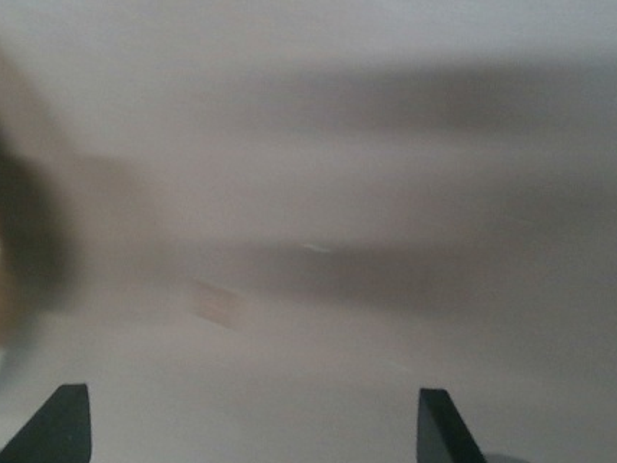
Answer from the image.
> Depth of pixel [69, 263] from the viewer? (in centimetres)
Approximately 33.8 centimetres
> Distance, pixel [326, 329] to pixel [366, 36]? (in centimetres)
Approximately 15.0 centimetres
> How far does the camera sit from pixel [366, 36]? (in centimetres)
Approximately 24.4 centimetres
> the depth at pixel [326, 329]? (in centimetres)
Approximately 30.0 centimetres
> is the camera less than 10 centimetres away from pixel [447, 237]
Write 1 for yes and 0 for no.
0
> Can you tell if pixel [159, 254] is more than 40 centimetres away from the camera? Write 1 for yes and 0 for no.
0
